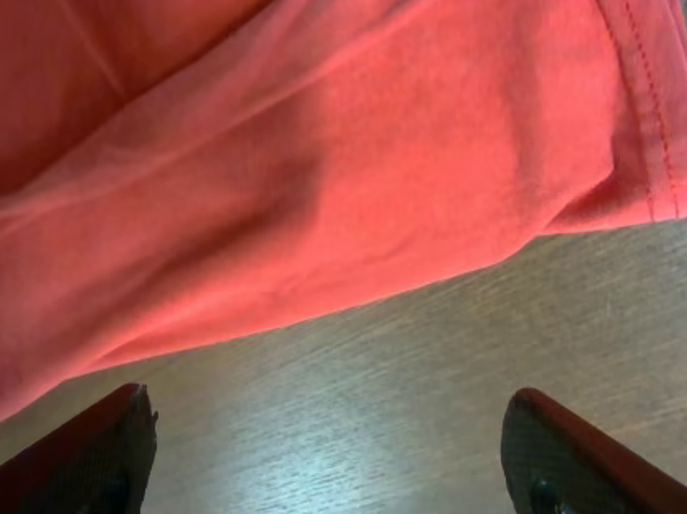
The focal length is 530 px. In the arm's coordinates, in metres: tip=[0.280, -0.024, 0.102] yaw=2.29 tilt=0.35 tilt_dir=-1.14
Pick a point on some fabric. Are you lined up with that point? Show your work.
Fabric: pixel (178, 136)
Going straight down, the gripper lands at: (423, 230)
Error right in the picture ≈ -0.099 m
Error up in the picture ≈ 0.025 m
Picture right, in the arm's axes = (cos(yaw), sin(yaw)) = (cos(2.29), sin(2.29)) = (-0.659, 0.752)
Picture up, in the arm's axes = (-sin(yaw), cos(yaw)) = (-0.752, -0.659)
Move = error right × picture right + error up × picture up = -0.099 × (-0.659, 0.752) + 0.025 × (-0.752, -0.659) = (0.046, -0.091) m
Target = tip + move = (0.280, -0.024) + (0.046, -0.091) = (0.326, -0.115) m
Distance to move = √(0.046² + (-0.091)²) = 0.102 m
Lined up (within 0.02 m)? 0.102 ≥ 0.02, so no
